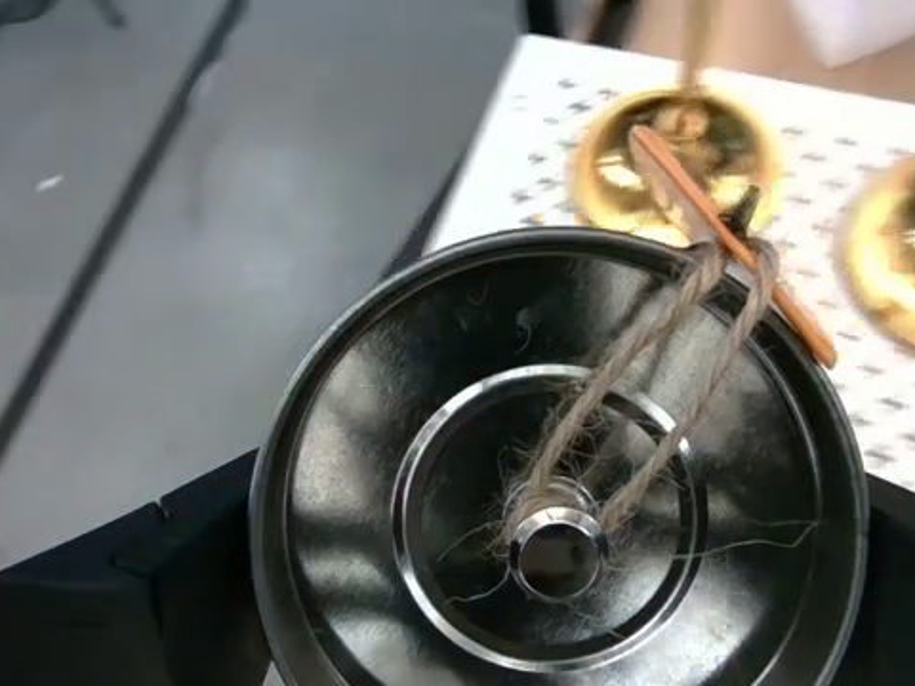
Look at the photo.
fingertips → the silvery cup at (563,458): 0.025 metres.
